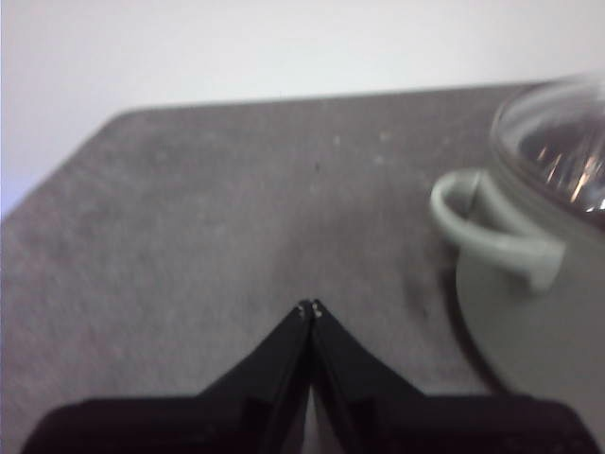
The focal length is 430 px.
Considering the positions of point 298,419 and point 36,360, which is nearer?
point 298,419

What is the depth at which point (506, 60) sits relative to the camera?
0.721 metres

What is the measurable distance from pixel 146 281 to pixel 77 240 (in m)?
0.109

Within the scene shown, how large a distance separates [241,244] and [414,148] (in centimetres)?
27.2

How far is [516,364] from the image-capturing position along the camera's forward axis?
21.7 cm

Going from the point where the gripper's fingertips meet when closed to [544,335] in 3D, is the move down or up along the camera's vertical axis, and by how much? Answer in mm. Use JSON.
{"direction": "down", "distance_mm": 22}

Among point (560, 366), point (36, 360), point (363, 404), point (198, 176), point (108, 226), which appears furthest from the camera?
point (198, 176)

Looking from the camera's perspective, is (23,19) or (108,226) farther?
(23,19)

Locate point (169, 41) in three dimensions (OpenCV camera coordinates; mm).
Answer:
(-226, -302, 698)

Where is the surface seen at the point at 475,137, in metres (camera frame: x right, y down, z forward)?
(0.215, -0.116, 0.556)

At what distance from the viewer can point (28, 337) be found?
1.027 feet

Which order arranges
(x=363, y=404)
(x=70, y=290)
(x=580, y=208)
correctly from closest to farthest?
(x=363, y=404) → (x=580, y=208) → (x=70, y=290)

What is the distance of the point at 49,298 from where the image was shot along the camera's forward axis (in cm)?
34.7

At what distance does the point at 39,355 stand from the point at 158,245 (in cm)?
13.2

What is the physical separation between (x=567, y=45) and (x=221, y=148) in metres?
0.592

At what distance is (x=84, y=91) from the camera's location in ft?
2.433

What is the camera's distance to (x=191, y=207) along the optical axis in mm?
453

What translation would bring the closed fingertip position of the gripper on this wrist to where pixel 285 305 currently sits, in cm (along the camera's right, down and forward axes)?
(-1.8, 3.2, 19.2)

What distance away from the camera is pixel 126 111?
0.747 m

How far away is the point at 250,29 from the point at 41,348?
56.4cm

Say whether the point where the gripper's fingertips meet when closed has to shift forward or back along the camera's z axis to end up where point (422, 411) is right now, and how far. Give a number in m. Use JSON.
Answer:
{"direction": "back", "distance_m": 0.078}

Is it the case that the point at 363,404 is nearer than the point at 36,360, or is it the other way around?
the point at 363,404

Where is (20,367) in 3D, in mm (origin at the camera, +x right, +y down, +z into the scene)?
(-196, 95, 291)

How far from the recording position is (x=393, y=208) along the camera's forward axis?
1.406 feet

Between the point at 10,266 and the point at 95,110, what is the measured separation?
1.499 feet

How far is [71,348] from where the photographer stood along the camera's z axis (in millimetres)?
302

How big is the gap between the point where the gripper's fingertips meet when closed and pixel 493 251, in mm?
92
